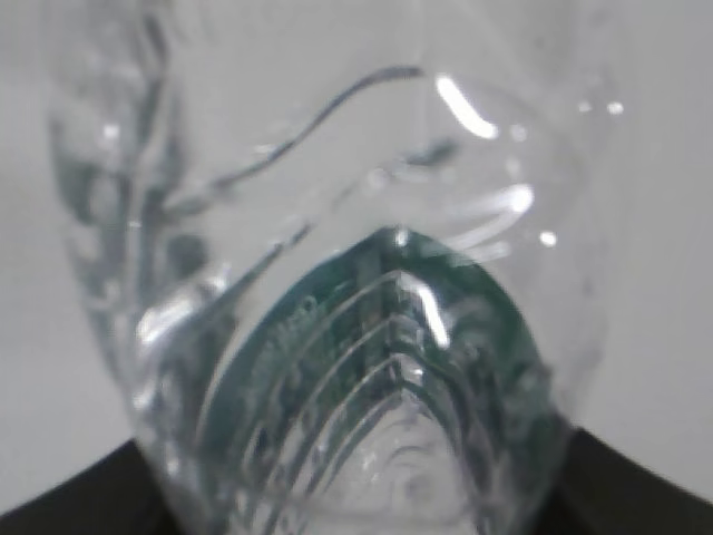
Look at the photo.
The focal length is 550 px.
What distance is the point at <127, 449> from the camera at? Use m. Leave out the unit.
0.078
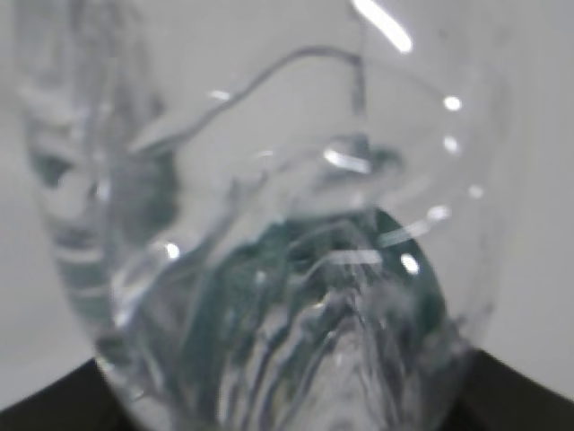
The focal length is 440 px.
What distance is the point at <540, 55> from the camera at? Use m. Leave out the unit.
0.342
